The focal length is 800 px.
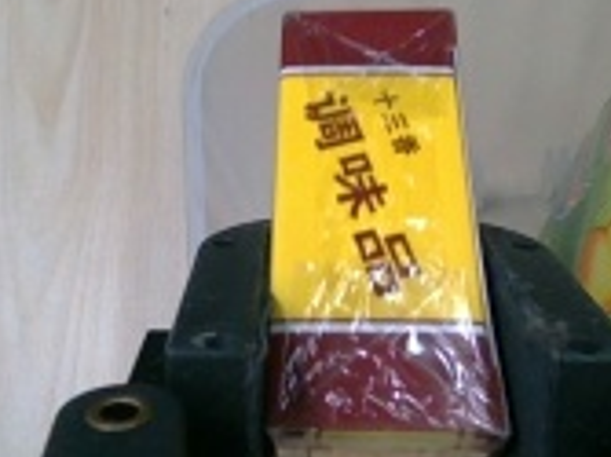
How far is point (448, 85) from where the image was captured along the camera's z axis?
0.325 ft

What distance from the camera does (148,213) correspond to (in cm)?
25.4

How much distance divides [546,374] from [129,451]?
37 millimetres

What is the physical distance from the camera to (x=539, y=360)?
7.3 centimetres

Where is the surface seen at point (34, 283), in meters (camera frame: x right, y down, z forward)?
(-0.085, 0.017, 0.246)

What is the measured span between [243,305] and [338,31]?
0.154 ft

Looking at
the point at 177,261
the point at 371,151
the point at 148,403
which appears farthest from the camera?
the point at 177,261

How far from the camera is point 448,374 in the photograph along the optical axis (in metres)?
0.079

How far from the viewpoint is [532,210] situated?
242 mm

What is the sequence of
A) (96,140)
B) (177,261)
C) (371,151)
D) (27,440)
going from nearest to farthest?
(371,151)
(27,440)
(177,261)
(96,140)

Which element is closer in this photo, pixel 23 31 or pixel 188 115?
pixel 188 115

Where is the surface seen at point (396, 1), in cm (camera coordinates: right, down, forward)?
(2.0, -5.0, 17.5)

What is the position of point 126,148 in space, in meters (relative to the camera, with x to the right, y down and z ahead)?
(-0.060, -0.027, 0.267)

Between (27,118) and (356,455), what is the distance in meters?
0.228

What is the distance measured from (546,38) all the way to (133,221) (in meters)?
0.136

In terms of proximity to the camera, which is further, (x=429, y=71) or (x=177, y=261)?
(x=177, y=261)

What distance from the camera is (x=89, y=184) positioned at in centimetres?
26.1

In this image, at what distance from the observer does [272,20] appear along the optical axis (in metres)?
0.171

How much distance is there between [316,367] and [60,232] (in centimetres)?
19.2

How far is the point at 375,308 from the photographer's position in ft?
0.272

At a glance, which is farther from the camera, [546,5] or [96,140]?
[96,140]

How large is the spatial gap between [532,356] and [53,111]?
235mm

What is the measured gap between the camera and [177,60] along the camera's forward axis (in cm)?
28.2
